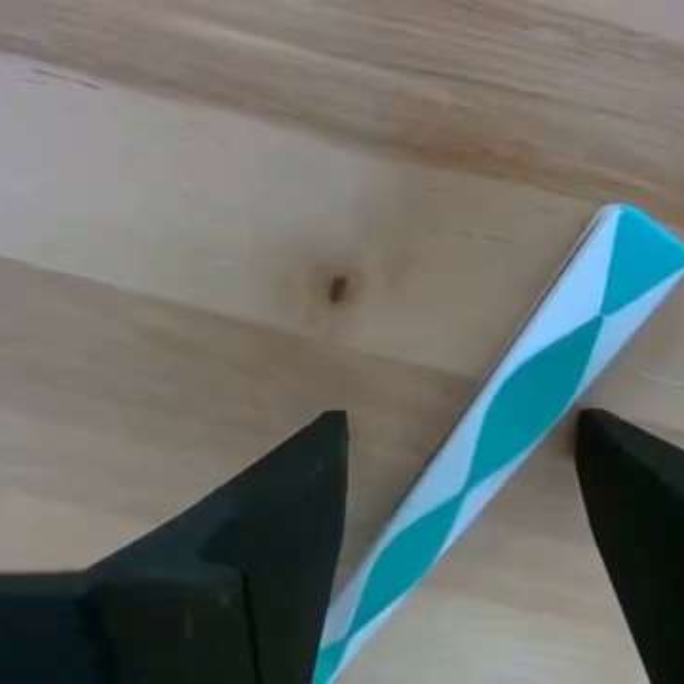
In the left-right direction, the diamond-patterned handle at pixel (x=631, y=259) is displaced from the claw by 2 centimetres to the right.
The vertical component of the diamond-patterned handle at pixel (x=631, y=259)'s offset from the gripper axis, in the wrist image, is 3 centimetres up.
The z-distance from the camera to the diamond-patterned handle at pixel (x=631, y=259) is 9 centimetres.
